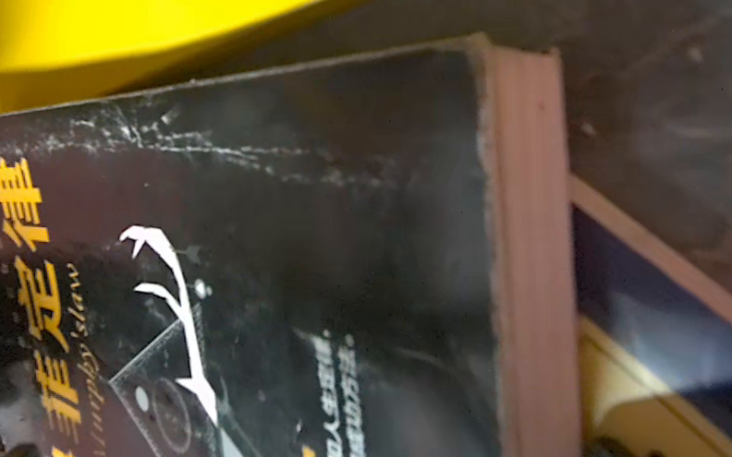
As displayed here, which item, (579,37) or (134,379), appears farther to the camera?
(134,379)

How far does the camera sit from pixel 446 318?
0.288 feet

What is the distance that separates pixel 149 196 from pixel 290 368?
4.7 centimetres

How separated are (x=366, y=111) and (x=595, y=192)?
0.137ft

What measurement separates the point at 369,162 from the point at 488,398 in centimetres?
3.3

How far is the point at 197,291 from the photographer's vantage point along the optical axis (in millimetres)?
125

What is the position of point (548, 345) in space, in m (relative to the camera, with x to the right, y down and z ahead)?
(0.024, 0.014, 0.091)

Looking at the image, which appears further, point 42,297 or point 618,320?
point 42,297

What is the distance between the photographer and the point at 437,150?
0.08 m

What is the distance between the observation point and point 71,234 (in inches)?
6.08

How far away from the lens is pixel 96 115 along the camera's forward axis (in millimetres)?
134

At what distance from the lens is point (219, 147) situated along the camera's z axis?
0.11 metres

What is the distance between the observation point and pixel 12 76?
0.22 m

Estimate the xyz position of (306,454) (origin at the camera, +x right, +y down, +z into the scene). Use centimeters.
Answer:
(-1.1, 3.6, 11.3)

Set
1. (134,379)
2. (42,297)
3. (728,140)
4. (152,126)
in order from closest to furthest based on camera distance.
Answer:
(728,140)
(152,126)
(134,379)
(42,297)

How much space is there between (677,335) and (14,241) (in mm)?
169

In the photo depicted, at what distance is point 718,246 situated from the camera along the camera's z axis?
97mm

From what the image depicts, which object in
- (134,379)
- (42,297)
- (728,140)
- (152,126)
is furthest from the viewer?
(42,297)

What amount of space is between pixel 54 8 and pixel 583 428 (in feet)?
0.62

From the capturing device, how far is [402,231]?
0.09 m

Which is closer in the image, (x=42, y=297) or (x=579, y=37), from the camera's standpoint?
(x=579, y=37)

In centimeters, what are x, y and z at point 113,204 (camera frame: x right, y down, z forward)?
(-5.9, -0.6, 13.8)
